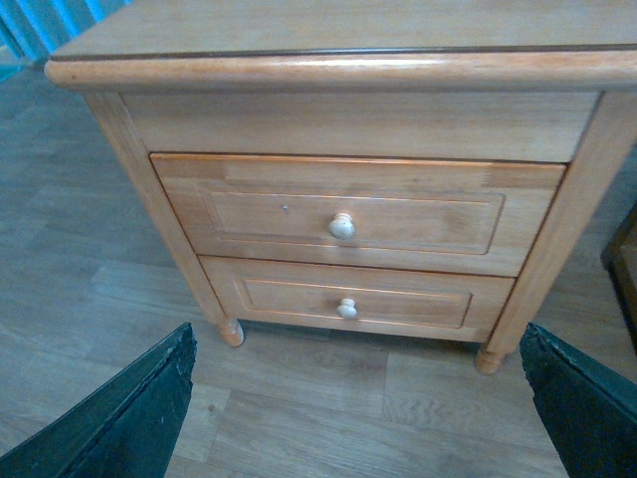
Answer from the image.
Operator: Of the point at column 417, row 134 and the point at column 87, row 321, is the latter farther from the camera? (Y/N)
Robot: Y
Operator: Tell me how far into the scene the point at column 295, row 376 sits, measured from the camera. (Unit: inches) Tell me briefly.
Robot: I'd say 25.3in.
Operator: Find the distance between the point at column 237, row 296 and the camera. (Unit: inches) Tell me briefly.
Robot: The depth is 21.6in.
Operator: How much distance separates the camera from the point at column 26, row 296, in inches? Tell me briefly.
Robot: The point at column 26, row 296 sits about 32.3in away.
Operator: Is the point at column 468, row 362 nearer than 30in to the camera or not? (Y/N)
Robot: Y
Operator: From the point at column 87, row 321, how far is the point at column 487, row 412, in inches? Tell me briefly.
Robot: Just about 28.6in.
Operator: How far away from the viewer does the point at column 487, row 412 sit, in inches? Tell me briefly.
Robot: Roughly 22.7in from the viewpoint.
